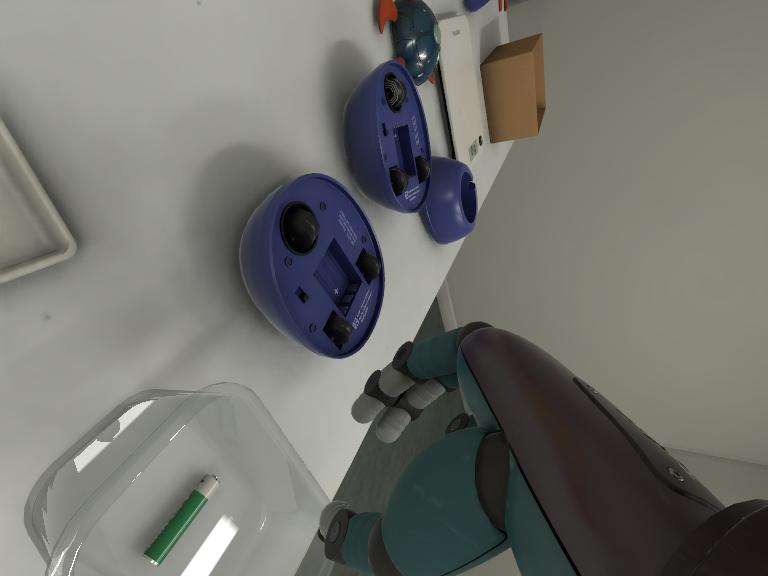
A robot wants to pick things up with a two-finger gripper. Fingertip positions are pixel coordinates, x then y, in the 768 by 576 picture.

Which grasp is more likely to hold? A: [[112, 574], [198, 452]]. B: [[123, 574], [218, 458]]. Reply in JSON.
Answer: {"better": "B", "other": "slips"}

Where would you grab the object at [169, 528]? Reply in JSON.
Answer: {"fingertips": [[148, 494], [196, 529]]}

